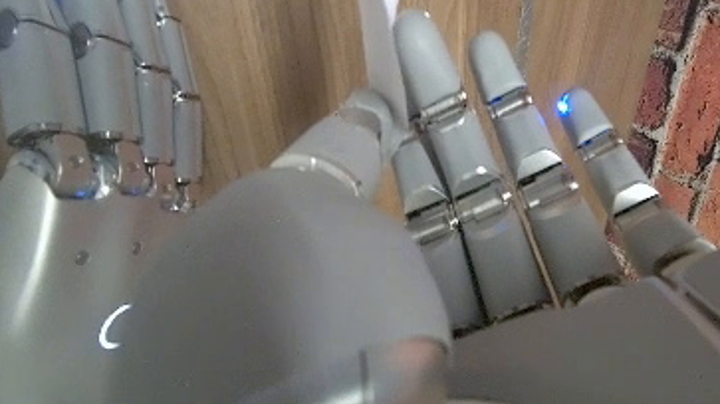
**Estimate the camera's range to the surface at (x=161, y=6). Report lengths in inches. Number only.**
8.8

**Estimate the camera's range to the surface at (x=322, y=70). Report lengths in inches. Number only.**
11.6

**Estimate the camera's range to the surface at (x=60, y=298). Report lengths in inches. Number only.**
7.0

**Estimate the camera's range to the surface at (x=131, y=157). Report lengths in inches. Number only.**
7.5

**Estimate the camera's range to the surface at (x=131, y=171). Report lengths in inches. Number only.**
7.5

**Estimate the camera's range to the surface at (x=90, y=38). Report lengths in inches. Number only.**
7.4

